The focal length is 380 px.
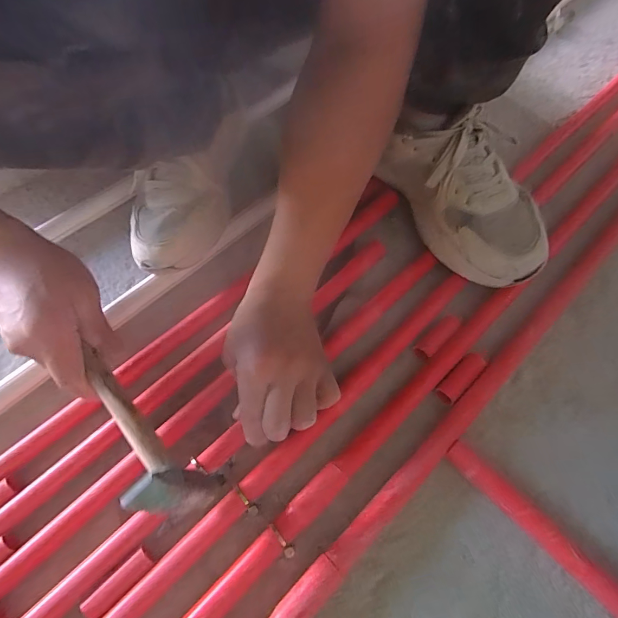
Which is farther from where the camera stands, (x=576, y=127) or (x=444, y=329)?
(x=576, y=127)

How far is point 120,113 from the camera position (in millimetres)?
233

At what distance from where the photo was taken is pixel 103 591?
287 mm

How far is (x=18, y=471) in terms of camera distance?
1.092ft

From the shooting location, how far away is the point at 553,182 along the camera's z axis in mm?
508

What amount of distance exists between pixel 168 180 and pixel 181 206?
0.034 meters

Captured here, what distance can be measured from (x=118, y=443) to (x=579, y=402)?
0.434 meters

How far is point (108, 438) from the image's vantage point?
0.348m

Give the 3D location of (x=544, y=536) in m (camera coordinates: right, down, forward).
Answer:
(0.190, 0.183, 0.304)

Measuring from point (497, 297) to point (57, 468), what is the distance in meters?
0.458

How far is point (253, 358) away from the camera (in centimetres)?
30.6

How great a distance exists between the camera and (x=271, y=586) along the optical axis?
11.71 inches

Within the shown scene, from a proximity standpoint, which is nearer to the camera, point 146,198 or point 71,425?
point 71,425

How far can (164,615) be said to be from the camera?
0.290 meters

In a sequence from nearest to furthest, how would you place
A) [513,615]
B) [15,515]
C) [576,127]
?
[513,615], [15,515], [576,127]

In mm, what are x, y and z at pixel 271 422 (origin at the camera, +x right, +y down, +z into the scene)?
(-31, 93, 308)

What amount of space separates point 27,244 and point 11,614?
0.284m

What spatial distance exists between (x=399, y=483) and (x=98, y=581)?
0.249m

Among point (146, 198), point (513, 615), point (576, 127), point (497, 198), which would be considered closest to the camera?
point (513, 615)

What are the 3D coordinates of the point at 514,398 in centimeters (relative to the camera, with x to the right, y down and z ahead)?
(19.7, 8.6, 36.2)

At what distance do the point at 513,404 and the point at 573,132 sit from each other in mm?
448

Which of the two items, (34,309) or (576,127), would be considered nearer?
(34,309)

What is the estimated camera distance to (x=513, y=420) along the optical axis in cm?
35.3
